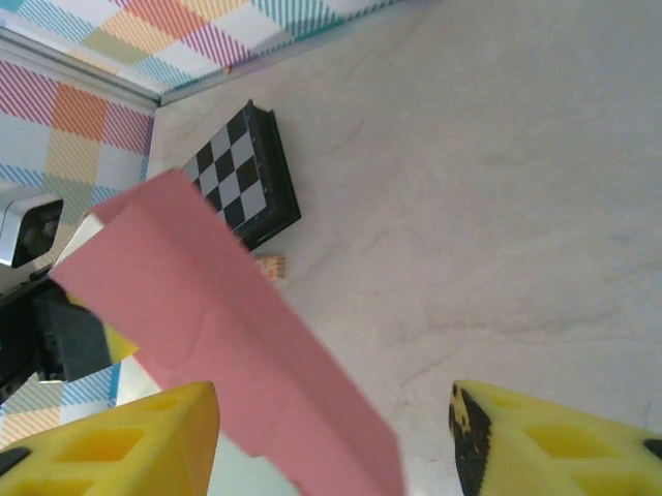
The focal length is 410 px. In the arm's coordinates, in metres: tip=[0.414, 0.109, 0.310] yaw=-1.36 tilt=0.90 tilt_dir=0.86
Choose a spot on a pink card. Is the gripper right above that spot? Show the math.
Pink card: at (167, 274)
Spot straight below the gripper: (558, 353)
Offset right in the picture ≈ -0.040 m
Offset up in the picture ≈ 0.032 m
Picture right, in the arm's axes = (cos(yaw), sin(yaw)) = (cos(-1.36), sin(-1.36)) = (0.209, -0.978)
Picture up, in the arm's axes = (-sin(yaw), cos(yaw)) = (0.978, 0.209)
Move = offset right × picture right + offset up × picture up = -0.040 × (0.209, -0.978) + 0.032 × (0.978, 0.209) = (0.023, 0.046) m
New position = tip + move = (0.414, 0.109) + (0.023, 0.046) = (0.437, 0.155) m
Length of the move = √(0.023² + 0.046²) = 0.051 m
Lined up (within 0.02 m)? 0.051 ≥ 0.02, so no
